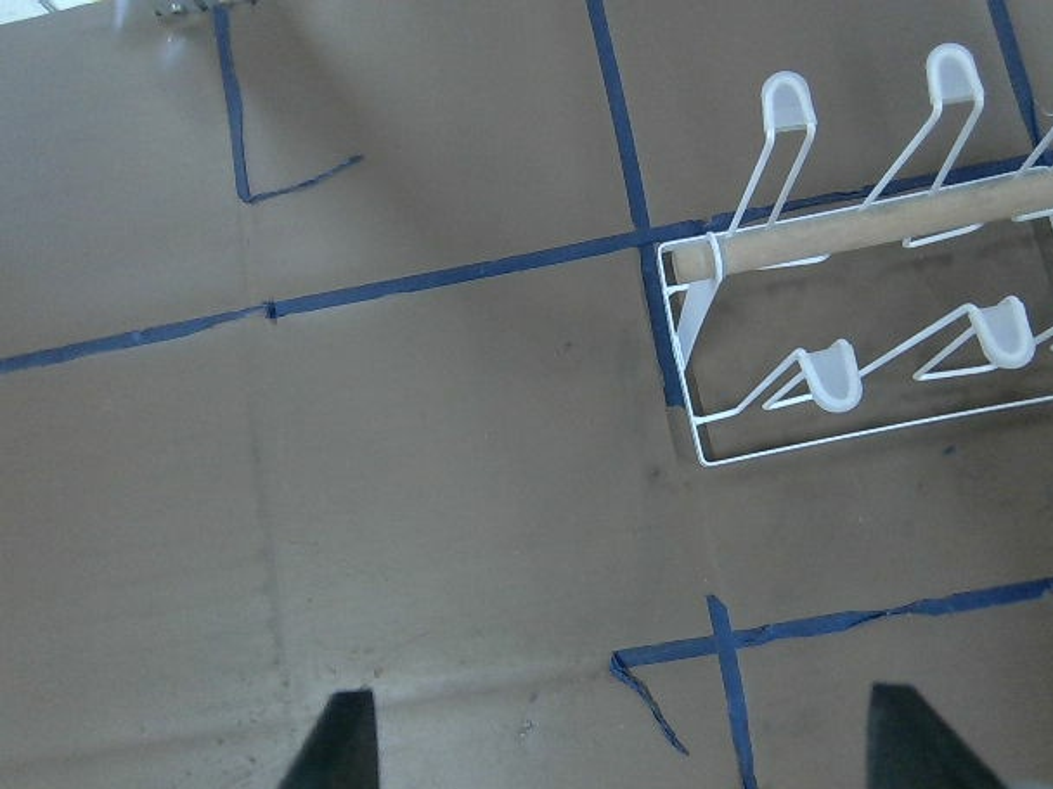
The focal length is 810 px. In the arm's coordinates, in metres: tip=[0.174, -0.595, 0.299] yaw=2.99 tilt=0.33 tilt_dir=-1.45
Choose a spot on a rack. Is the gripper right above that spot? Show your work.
Rack: at (837, 376)
Where the gripper would land: (633, 626)
Offset right in the picture ≈ 0.082 m
Offset up in the picture ≈ 0.099 m
Picture right, in the arm's axes = (cos(yaw), sin(yaw)) = (cos(2.99), sin(2.99)) = (-0.989, 0.151)
Picture up, in the arm's axes = (-sin(yaw), cos(yaw)) = (-0.151, -0.989)
Move = offset right × picture right + offset up × picture up = 0.082 × (-0.989, 0.151) + 0.099 × (-0.151, -0.989) = (-0.096, -0.086) m
New position = tip + move = (0.174, -0.595) + (-0.096, -0.086) = (0.078, -0.681) m
Distance to move = √((-0.096)² + (-0.086)²) = 0.129 m
Lined up (within 0.02 m)? 0.129 ≥ 0.02, so no
